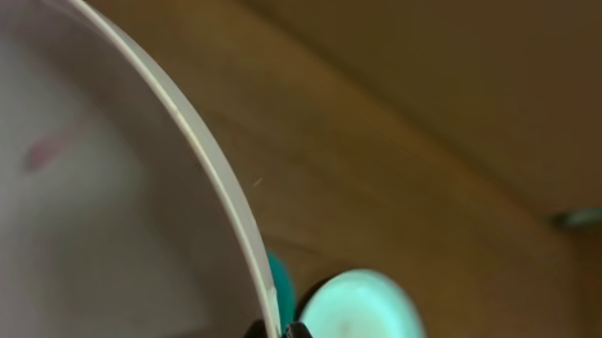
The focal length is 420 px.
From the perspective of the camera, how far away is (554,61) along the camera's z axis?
50.0cm

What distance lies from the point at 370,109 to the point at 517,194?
35.0 centimetres

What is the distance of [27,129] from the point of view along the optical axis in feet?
0.364

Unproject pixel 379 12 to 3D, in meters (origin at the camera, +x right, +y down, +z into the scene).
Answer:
(0.088, -0.178, 0.492)

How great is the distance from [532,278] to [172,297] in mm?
746

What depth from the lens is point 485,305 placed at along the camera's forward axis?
60.5cm

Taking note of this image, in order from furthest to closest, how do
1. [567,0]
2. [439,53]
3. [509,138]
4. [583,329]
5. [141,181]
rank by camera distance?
[583,329] > [509,138] > [439,53] > [567,0] > [141,181]

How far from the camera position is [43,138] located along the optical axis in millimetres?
110

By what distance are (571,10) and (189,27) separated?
0.391m

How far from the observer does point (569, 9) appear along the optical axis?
17.38 inches

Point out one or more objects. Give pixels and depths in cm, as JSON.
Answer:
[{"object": "white plate", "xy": [36, 218], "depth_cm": 11.7}]

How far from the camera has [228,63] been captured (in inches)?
18.26

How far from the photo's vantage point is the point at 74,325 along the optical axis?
0.389ft

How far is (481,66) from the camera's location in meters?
0.530

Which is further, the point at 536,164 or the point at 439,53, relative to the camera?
the point at 536,164

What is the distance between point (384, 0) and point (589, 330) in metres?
0.693

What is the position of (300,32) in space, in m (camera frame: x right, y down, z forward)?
(-0.002, -0.171, 0.539)

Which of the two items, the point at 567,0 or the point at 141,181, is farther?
the point at 567,0
